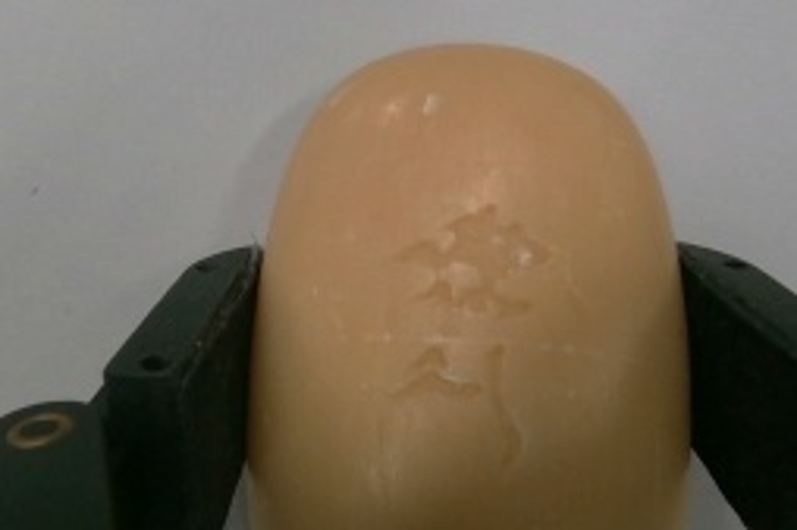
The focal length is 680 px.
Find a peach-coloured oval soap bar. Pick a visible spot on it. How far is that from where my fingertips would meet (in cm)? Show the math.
Where the fingertips would meet: at (447, 299), depth: about 11.4 cm
Peach-coloured oval soap bar: at (469, 381), depth: about 7.1 cm
Forward = object depth - fingertip depth = 7.1 - 11.4 = -4.3 cm
Right of the fingertips: about -0.1 cm
Down from the fingertips: about 0.6 cm
Distance = sqrt(forward^2 + right^2 + down^2) = sqrt((-4.3)^2 + (-0.1)^2 + 0.6^2) = 4.3 cm
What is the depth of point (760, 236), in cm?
11.0
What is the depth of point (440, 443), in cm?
7.0
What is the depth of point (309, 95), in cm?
12.1
